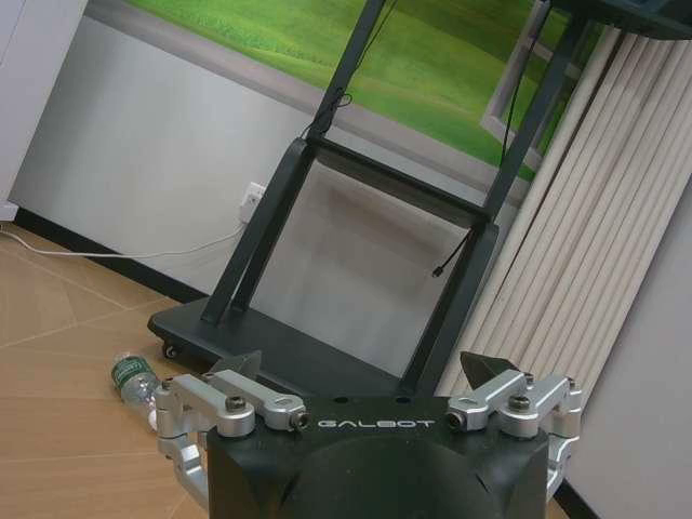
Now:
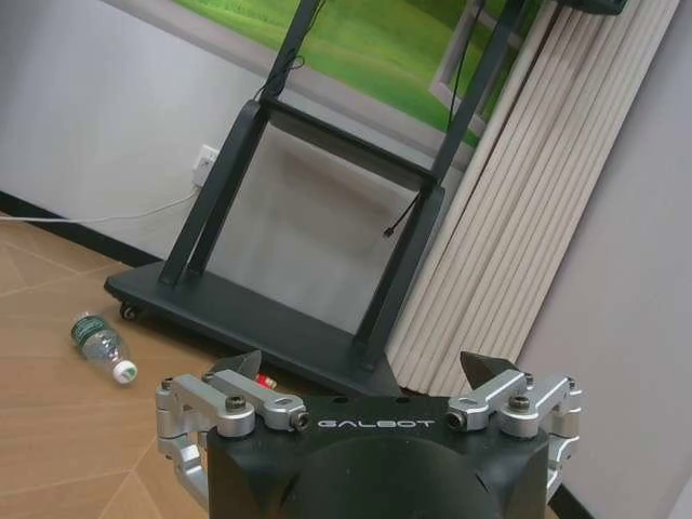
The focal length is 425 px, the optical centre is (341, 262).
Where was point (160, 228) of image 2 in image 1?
[207, 264]
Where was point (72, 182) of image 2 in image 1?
[127, 219]
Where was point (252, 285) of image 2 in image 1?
[296, 324]
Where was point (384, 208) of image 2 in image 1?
[433, 246]
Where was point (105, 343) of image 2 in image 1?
[143, 386]
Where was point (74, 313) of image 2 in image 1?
[116, 352]
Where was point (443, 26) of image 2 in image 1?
[496, 60]
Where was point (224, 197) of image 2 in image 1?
[269, 234]
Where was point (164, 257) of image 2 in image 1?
[210, 294]
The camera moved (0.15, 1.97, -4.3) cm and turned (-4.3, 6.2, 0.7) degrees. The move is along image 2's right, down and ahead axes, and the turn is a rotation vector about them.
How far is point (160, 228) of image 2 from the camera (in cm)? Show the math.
Same point in image 1: (207, 264)
Lens distortion: small
Without the rotation = (207, 264) rotated by (4.3, -6.2, -0.7) degrees = (154, 233)
Shift in x = 154 - 160 = -6 px, too small to triangulate
Estimated depth ≈ 130.3 cm
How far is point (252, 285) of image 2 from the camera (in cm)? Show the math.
Same point in image 1: (296, 324)
Lens distortion: small
Without the rotation = (296, 324) rotated by (4.3, -6.2, -0.7) degrees = (250, 293)
Shift in y = 293 - 285 = 8 px, too small to triangulate
Estimated depth ≈ 134.0 cm
